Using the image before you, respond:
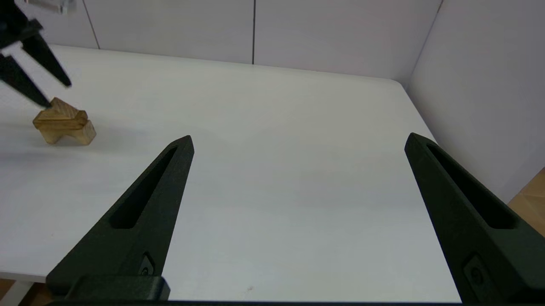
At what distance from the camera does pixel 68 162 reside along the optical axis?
37.0cm

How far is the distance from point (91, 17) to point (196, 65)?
252mm

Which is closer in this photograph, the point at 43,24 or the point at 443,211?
the point at 443,211

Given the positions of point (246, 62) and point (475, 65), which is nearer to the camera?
point (475, 65)

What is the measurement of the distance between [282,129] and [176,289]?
29.4 centimetres

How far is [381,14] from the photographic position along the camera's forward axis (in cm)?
56.6

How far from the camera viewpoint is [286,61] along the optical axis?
0.646 m

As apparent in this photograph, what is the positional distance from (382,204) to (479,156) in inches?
7.42

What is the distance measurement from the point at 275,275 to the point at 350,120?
33.3 centimetres

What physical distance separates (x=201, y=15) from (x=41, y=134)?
38.5cm

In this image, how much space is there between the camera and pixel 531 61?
13.37 inches

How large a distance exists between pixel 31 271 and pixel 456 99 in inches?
24.32

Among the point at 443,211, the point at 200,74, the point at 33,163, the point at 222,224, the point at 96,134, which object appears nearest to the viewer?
the point at 443,211

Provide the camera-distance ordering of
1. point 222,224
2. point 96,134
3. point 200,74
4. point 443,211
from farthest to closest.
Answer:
1. point 200,74
2. point 96,134
3. point 222,224
4. point 443,211

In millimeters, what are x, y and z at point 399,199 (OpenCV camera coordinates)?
(164, 59, 357)

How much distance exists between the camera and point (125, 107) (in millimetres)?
490

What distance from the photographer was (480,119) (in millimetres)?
411

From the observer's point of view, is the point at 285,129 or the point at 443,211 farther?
the point at 285,129

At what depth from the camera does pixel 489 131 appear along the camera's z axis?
15.44 inches

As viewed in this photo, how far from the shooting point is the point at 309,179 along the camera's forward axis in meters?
0.377

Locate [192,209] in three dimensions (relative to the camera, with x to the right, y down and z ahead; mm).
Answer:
(-95, 64, 321)

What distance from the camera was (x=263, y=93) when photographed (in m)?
0.563

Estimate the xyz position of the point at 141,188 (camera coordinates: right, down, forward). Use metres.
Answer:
(-0.043, 0.011, 0.090)
